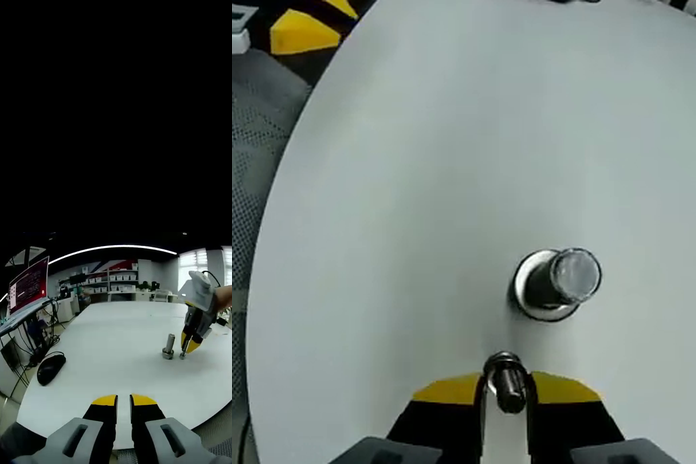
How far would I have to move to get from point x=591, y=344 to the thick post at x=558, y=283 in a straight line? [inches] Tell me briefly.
3.1 in

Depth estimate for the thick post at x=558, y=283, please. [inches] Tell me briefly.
Looks like 3.3 in.

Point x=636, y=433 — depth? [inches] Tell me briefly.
4.5 in.

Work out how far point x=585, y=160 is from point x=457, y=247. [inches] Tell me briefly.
It comes to 3.9 in.

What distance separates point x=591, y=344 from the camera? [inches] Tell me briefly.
It's about 5.3 in away.

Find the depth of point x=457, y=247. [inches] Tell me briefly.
The depth is 6.2 in.

